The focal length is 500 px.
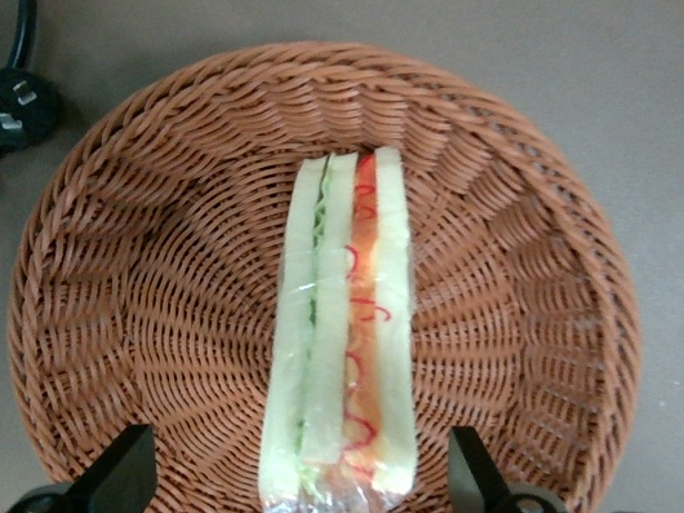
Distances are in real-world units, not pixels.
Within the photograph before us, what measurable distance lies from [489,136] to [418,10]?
0.297 feet

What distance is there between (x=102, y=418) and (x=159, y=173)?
13.8 centimetres

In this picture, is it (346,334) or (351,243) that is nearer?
(346,334)

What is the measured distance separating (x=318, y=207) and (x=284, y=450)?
0.333 feet

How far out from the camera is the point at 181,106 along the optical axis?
0.703 feet

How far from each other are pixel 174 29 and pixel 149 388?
195mm

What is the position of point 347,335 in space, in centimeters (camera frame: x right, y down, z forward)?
(0.2, 2.8, 17.8)

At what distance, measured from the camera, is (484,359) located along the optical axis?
0.855ft

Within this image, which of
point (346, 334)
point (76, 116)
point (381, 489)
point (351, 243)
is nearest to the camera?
point (381, 489)

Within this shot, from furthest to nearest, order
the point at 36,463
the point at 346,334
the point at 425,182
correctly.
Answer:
the point at 36,463 > the point at 425,182 > the point at 346,334

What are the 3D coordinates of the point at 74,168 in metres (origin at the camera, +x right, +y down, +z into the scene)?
(-0.118, -0.038, 0.221)

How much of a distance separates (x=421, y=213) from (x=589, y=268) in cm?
8.1

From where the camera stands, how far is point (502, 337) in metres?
0.258

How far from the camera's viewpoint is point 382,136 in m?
0.233

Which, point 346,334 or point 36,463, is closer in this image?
point 346,334

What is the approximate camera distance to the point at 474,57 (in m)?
0.249

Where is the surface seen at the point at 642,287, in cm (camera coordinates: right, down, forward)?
(15.9, 1.6, 26.2)

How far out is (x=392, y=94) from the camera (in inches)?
8.09

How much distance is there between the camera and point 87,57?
266 millimetres

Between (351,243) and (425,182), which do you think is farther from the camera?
(425,182)

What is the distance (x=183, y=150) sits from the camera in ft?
0.786

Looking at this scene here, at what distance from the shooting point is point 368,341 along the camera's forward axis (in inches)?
6.94

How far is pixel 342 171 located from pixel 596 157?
0.131 metres
